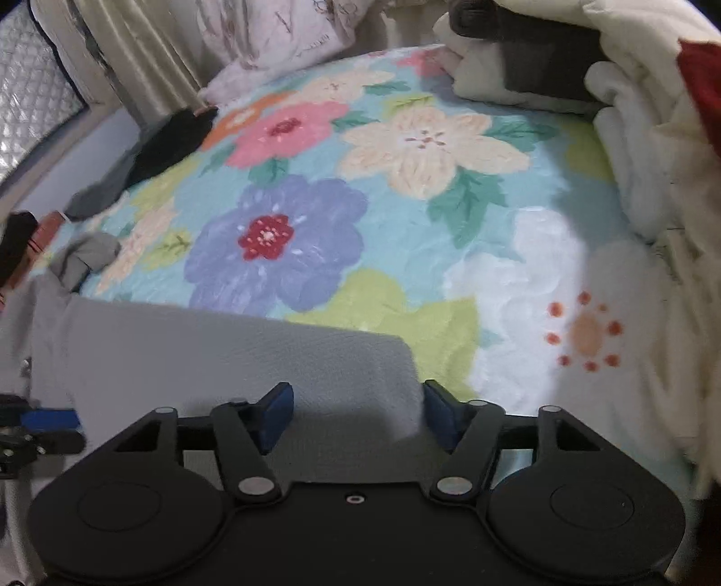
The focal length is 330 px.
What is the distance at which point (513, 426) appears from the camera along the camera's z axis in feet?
0.270

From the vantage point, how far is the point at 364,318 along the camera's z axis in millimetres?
178

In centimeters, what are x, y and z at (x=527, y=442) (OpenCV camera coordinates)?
(4.9, 3.7, 8.1)

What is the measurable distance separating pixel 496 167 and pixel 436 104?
143mm

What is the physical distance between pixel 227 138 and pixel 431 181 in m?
0.349

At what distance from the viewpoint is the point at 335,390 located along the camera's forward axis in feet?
0.441

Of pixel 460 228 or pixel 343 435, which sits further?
pixel 460 228

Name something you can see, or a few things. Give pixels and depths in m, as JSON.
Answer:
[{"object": "pillow", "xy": [280, 35], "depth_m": 0.514}]

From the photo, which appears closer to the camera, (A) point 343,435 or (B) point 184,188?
(A) point 343,435

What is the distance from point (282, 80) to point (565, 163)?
0.590 meters

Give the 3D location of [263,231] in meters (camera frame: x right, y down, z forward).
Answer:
(-0.069, -0.062, 0.245)

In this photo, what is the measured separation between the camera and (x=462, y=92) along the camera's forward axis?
0.285m

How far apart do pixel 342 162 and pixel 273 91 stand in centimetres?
40.2

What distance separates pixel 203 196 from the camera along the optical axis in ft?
1.056

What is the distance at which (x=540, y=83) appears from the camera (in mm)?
213

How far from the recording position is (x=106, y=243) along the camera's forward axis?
1.058ft

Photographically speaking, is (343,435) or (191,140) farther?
(191,140)

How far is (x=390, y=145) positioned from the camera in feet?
0.888
